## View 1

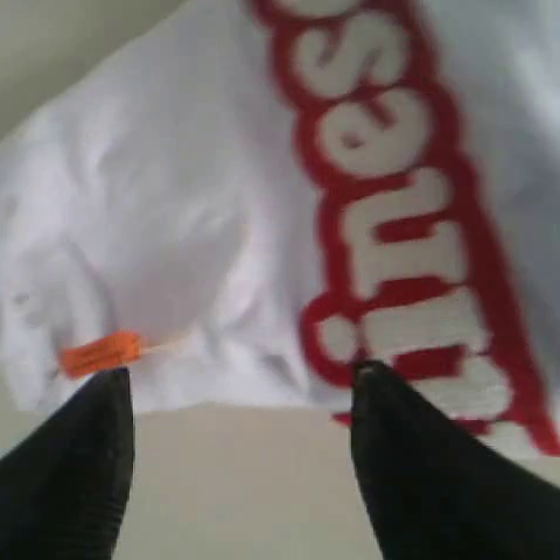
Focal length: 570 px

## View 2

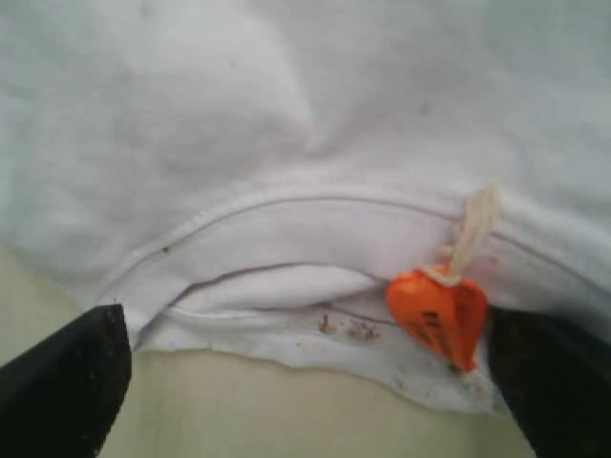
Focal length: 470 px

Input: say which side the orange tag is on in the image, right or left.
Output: right
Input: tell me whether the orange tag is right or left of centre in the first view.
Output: left
